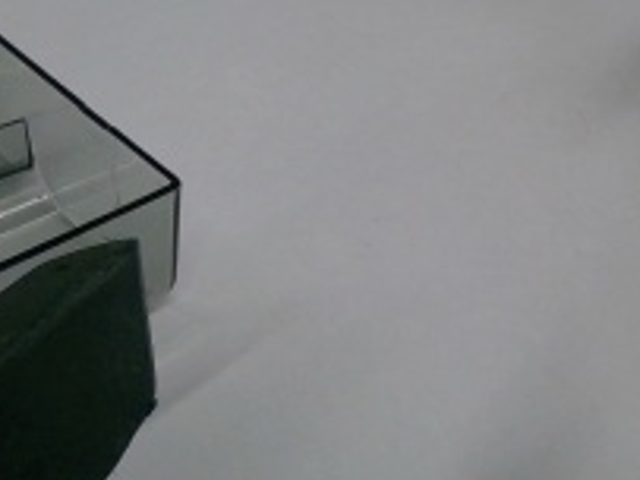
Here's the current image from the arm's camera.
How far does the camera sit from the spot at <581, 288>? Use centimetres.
21.3 cm.

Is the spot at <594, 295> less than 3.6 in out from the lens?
No.

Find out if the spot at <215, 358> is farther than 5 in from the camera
Yes.

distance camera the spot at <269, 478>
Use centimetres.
15.9 cm.

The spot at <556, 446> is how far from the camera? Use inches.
6.7 in.

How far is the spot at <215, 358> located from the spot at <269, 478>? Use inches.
1.4 in.

